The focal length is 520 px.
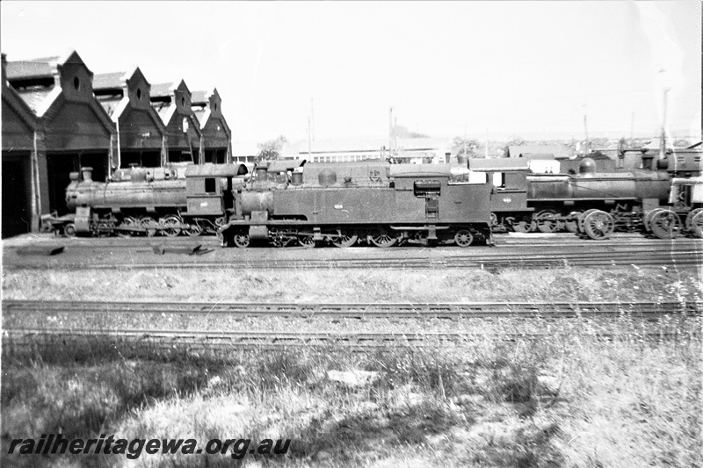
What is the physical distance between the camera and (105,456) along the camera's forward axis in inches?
167

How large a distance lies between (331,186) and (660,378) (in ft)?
38.5

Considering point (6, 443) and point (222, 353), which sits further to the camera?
point (222, 353)

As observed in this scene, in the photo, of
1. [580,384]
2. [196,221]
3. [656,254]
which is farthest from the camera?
[196,221]

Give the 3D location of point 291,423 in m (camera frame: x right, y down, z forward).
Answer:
(-0.57, 1.79, 4.93)

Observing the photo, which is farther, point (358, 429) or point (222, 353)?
point (222, 353)

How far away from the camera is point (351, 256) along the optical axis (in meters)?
14.9

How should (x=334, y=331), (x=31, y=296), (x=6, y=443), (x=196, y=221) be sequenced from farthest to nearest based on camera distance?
(x=196, y=221) → (x=31, y=296) → (x=334, y=331) → (x=6, y=443)

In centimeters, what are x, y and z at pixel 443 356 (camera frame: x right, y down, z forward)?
(119, 160, 679)

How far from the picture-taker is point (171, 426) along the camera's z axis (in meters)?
4.88

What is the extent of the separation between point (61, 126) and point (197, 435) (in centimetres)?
1983

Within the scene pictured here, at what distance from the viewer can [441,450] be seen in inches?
177

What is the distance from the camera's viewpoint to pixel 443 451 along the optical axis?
4.48 m

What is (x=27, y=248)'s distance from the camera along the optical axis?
50.6ft

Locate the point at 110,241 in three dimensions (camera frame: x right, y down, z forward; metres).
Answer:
(-8.74, 0.25, 18.94)

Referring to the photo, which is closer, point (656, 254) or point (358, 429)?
point (358, 429)

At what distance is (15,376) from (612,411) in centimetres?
586

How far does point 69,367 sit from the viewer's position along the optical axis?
601 cm

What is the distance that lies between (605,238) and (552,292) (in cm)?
825

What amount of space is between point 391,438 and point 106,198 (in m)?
18.8

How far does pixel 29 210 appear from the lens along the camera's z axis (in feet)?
68.5

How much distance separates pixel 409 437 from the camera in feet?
15.5

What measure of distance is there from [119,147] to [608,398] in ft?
73.1
